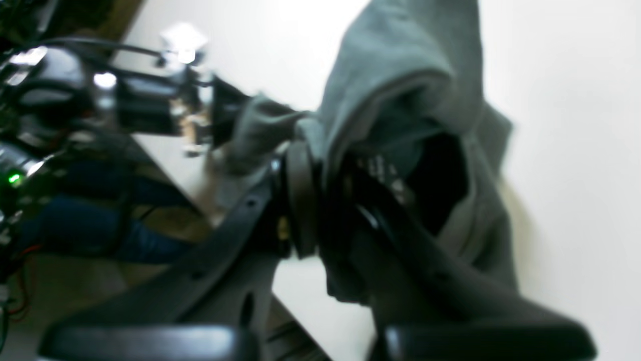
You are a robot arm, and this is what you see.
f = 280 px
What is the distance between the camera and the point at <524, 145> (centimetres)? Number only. 20.9
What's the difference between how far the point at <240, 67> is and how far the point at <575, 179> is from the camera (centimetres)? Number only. 16.5
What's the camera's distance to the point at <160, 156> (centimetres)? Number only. 42.5
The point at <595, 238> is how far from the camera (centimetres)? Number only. 17.9
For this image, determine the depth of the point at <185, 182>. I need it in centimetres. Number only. 38.7
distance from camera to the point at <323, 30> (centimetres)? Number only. 31.0
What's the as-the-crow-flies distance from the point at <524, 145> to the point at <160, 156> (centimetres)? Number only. 46.0
